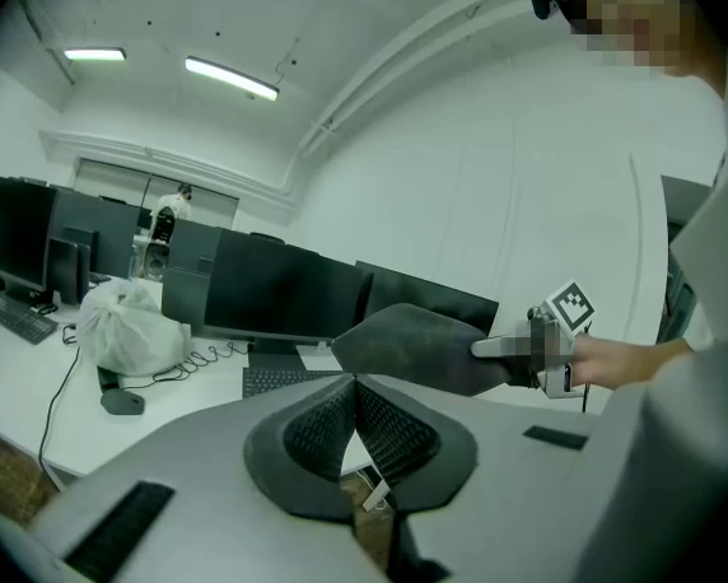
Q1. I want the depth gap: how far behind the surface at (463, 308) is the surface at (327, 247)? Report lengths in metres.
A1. 1.3 m.

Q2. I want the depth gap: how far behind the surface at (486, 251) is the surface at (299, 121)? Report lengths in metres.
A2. 1.5 m.

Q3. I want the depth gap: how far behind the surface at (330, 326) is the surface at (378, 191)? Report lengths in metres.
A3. 0.7 m.

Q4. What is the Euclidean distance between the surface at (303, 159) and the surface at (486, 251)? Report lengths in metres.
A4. 3.4 m.

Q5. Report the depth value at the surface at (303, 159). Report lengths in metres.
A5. 2.8 m.

